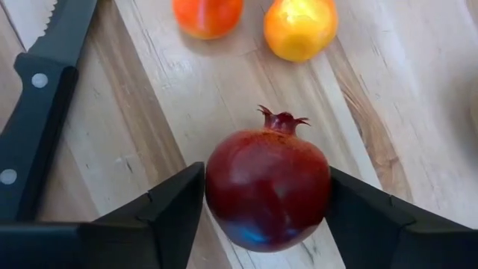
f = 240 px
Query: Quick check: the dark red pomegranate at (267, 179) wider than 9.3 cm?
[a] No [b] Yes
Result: a
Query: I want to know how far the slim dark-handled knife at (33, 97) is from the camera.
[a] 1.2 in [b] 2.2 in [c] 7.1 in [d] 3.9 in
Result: d
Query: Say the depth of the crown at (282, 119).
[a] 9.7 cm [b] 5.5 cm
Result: a
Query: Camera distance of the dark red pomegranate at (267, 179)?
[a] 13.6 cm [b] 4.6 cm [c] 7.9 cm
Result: c
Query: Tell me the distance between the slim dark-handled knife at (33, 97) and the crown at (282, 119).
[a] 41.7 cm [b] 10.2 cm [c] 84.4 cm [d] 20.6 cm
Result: b
